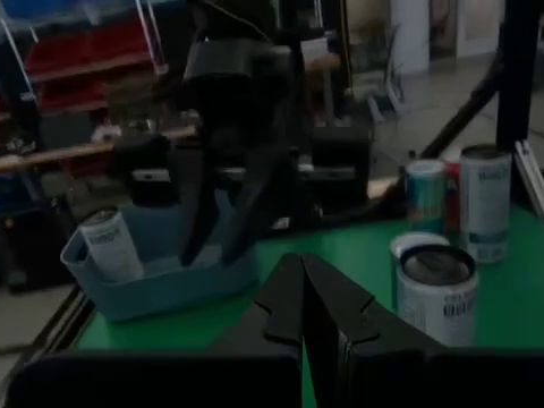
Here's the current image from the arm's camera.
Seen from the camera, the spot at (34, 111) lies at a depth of 3.5 m.
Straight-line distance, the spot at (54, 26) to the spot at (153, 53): 1.0 m.
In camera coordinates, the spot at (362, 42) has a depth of 4.3 m.
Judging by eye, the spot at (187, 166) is 0.3 m from the camera.
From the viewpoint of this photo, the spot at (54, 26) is 3.4 m away.
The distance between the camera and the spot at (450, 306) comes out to 0.3 m.
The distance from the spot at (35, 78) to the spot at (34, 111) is 0.4 m.
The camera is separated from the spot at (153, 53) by 3.3 m.
